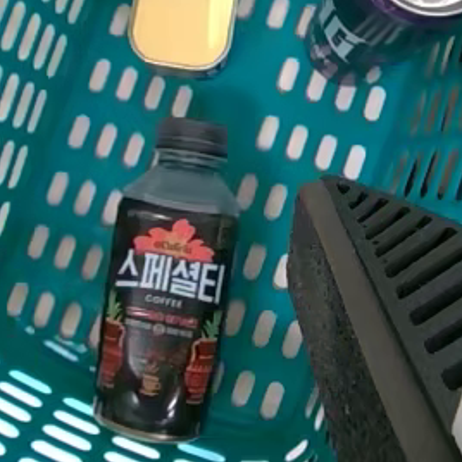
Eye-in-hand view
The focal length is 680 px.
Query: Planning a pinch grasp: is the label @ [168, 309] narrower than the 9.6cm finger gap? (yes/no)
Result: yes
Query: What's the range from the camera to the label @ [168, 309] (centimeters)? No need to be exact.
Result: 33cm
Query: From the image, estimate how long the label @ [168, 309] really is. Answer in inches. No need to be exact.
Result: 4in
